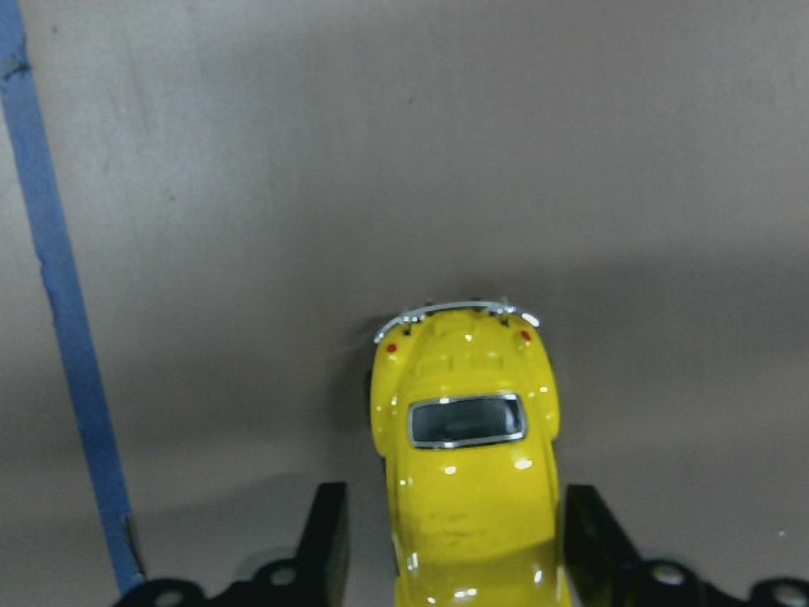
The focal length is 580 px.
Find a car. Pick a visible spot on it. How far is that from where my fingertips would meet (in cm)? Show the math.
Where the fingertips would meet: at (453, 515), depth ≈ 16.0 cm
Car: at (470, 482), depth ≈ 13.7 cm
Forward = object depth − fingertip depth = 13.7 − 16.0 = -2.3 cm
Right of the fingertips ≈ 0.2 cm
Down from the fingertips ≈ -1.6 cm
Distance = √(forward² + right² + down²) = √((-2.3)² + 0.2² + (-1.6)²) = 2.8 cm
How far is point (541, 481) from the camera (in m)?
0.138
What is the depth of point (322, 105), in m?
0.157
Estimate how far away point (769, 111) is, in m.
0.153
